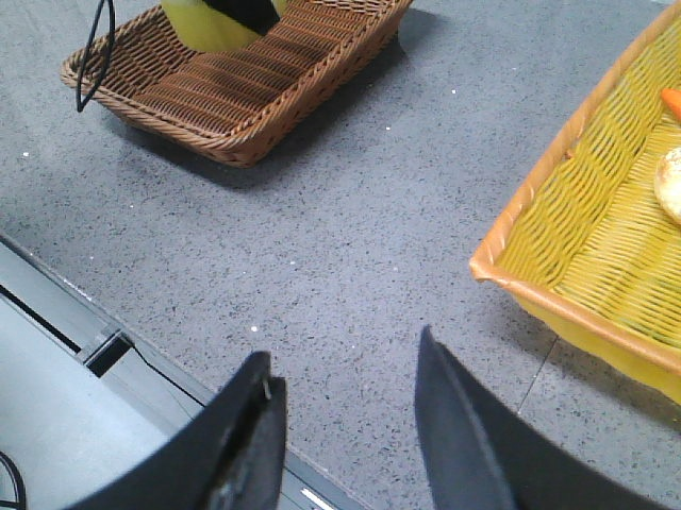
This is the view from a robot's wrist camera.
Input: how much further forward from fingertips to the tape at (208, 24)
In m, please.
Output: About 0.393 m
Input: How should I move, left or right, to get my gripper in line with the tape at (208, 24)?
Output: Left
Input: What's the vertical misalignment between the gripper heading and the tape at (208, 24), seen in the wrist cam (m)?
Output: 0.087 m up
